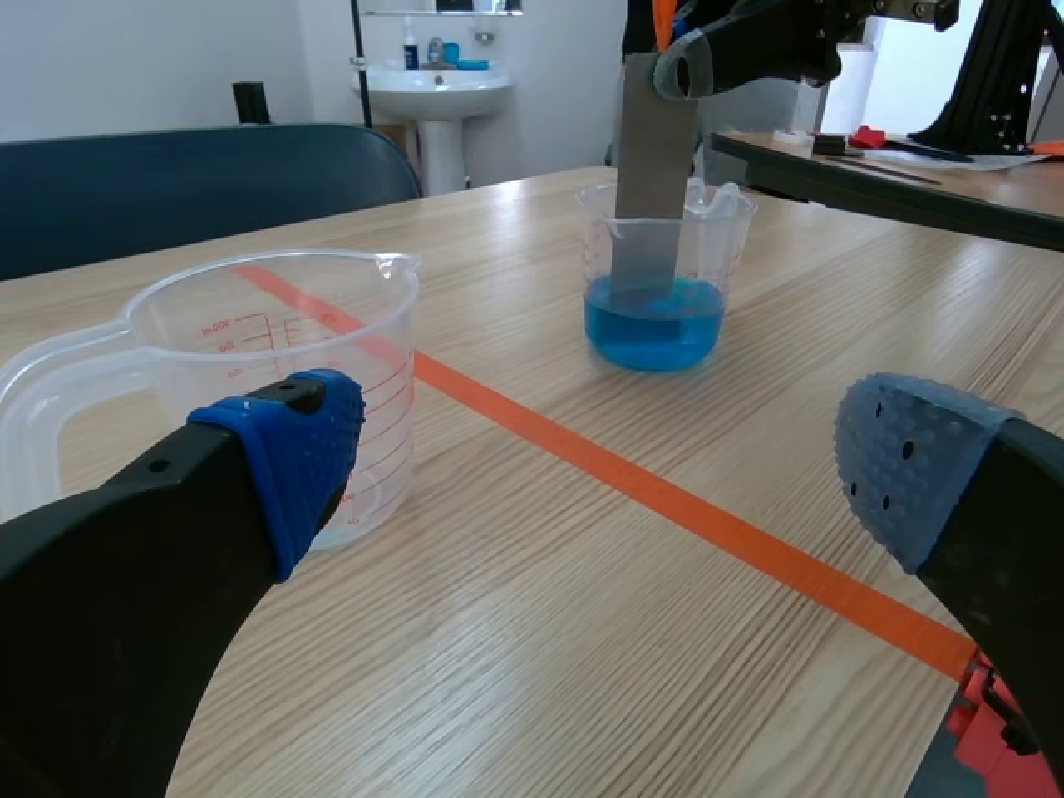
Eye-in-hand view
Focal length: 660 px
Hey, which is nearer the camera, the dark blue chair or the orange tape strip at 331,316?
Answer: I'd say the orange tape strip.
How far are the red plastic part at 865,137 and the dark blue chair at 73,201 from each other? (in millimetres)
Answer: Estimated: 1115 mm.
